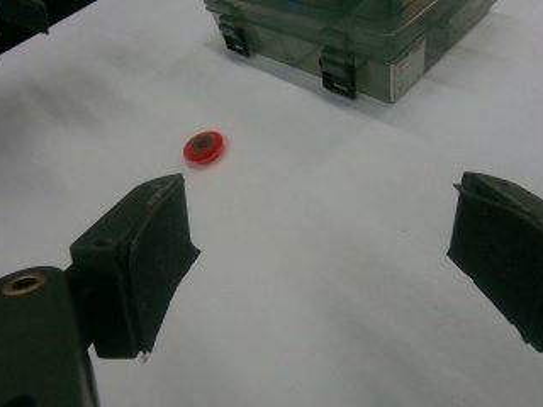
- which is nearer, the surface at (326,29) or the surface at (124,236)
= surface at (124,236)
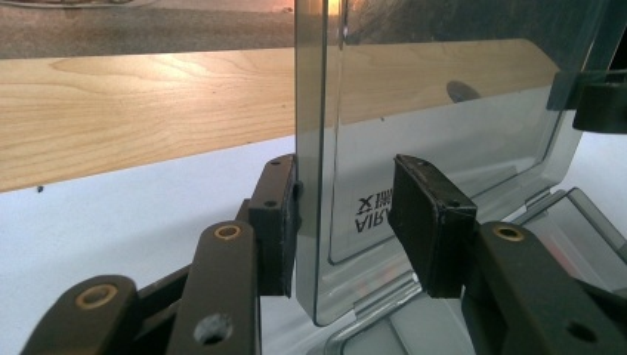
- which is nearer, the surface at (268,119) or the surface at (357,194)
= surface at (357,194)
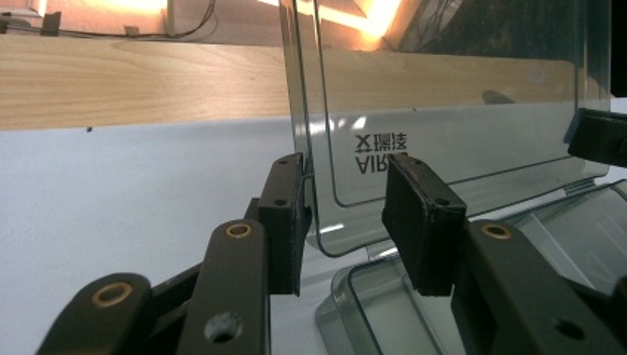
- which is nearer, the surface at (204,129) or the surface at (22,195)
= surface at (22,195)
